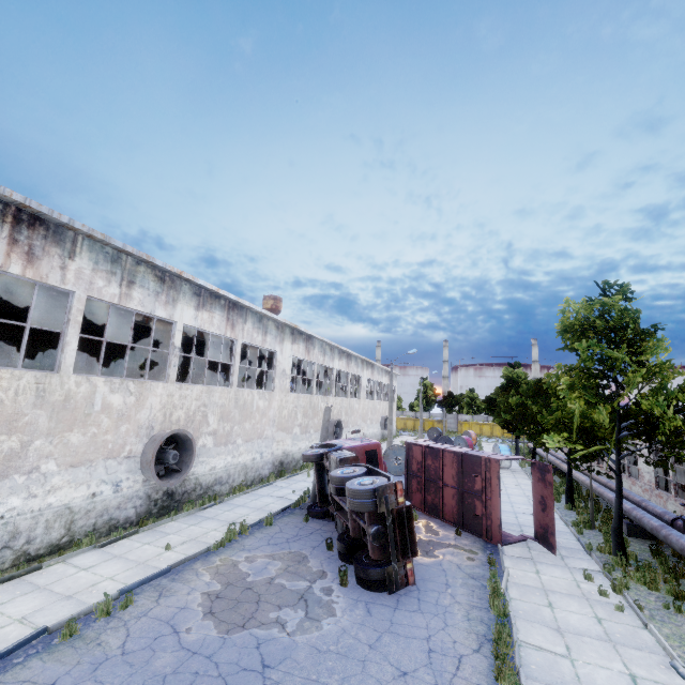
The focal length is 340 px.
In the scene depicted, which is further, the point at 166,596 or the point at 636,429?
the point at 636,429

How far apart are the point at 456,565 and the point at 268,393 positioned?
13707 mm

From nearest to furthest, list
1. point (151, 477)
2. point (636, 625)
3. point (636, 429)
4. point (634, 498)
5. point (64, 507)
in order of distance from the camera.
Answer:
1. point (636, 625)
2. point (64, 507)
3. point (636, 429)
4. point (151, 477)
5. point (634, 498)

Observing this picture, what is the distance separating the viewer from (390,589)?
9133 mm

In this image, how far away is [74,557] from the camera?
10133 mm

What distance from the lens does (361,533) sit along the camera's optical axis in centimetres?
1103

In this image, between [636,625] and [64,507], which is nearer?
[636,625]

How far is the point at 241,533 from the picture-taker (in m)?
12.5

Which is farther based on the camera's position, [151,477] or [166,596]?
[151,477]

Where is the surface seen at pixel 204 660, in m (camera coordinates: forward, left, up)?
(6.51, 2.61, -6.05)

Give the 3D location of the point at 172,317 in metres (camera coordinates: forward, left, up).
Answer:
(14.55, 7.21, 1.07)

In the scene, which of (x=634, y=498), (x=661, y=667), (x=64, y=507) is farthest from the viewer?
(x=634, y=498)

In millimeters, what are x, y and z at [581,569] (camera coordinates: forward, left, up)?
(11164, -7797, -7414)

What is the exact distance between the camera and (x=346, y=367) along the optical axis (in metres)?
34.1

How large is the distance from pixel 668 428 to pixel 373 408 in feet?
108

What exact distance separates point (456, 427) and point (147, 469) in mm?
67543

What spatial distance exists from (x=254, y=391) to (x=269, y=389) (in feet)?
23.5

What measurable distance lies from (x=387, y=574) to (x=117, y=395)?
1068 centimetres

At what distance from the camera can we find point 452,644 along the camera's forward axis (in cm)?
731

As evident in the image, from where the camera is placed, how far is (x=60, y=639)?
6.87 metres

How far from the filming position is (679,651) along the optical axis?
295 inches

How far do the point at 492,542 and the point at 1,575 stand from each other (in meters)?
15.0

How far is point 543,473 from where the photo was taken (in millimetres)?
12898
